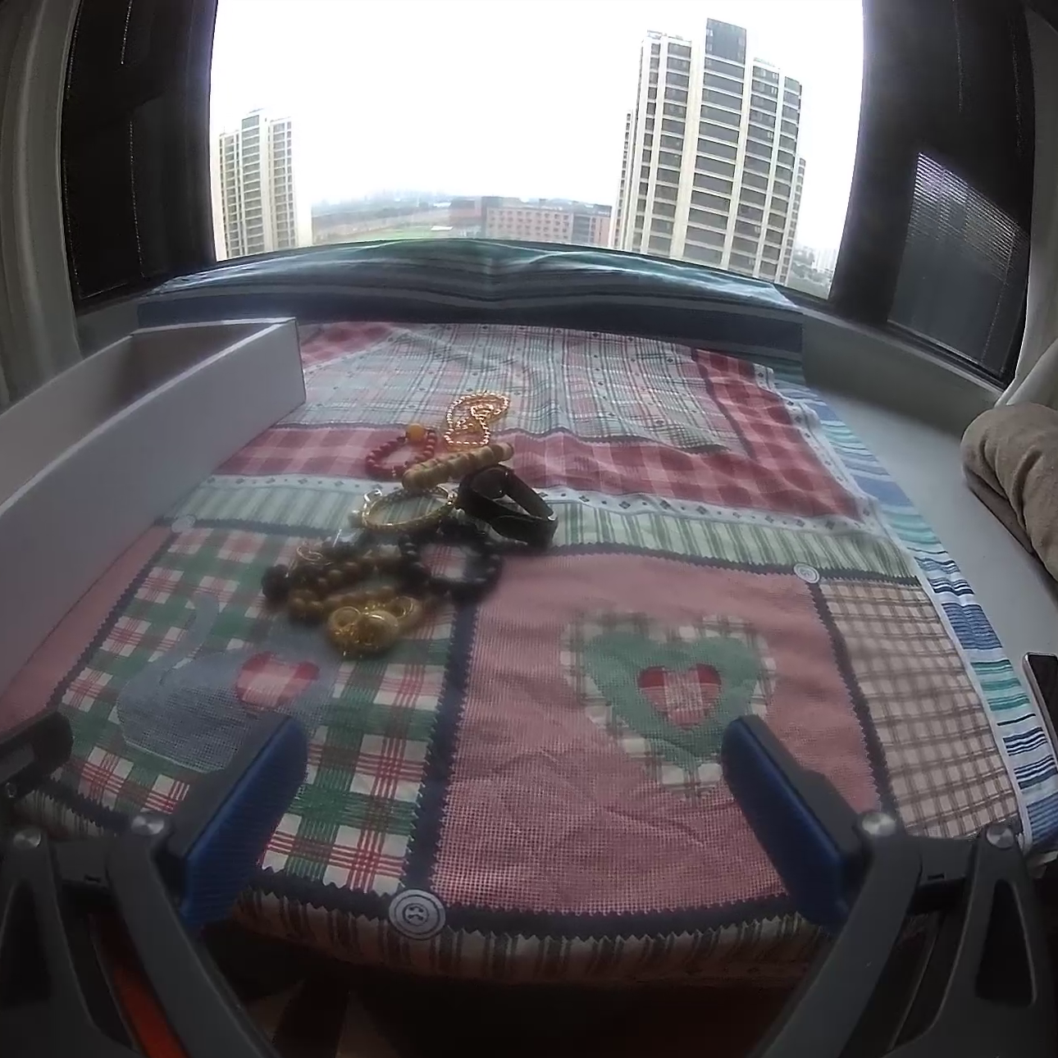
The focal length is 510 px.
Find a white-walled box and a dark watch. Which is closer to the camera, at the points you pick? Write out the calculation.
White-walled box: pixel (112, 468), depth ≈ 28.2 cm
Dark watch: pixel (527, 520), depth ≈ 32.9 cm
Comparison: 28.2 < 32.9
Answer: white-walled box
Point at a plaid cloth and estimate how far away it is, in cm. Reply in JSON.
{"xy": [513, 804], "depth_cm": 20.4}
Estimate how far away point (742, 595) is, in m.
0.313
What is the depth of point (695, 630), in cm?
28.4
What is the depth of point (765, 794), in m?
0.084
